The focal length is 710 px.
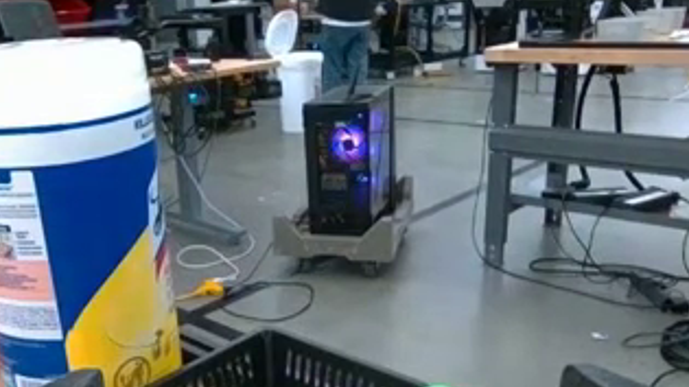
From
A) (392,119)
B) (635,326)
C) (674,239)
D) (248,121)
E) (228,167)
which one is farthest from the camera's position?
(248,121)

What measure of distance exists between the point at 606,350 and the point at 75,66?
216.8 centimetres

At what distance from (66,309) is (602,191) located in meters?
2.897

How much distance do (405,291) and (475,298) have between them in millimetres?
247

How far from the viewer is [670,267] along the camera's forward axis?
2773 mm

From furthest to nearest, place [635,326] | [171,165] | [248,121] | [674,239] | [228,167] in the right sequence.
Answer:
[248,121] > [228,167] > [171,165] > [674,239] > [635,326]

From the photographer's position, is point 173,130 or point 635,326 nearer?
point 635,326

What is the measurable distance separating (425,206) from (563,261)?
73.7 centimetres

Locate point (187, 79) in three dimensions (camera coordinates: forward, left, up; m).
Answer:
(2.916, 0.653, 0.464)

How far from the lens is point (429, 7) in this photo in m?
4.794

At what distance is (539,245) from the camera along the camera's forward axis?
3.056 meters

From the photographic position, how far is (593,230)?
3.165 meters

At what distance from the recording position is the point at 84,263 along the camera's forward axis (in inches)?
13.52

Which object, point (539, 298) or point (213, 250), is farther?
point (213, 250)

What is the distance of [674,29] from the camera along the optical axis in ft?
7.905

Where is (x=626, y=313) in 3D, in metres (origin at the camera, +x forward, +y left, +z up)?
(2.458, -0.936, -0.409)

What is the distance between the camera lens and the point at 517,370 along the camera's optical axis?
2.097 metres

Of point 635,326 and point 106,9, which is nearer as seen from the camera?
point 635,326

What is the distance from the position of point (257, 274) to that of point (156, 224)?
2.360 m

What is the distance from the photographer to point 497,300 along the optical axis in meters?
2.556

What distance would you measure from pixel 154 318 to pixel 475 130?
13.433 ft

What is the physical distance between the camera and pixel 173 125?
10.461 ft

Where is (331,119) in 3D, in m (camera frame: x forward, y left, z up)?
(2.461, 0.054, 0.247)
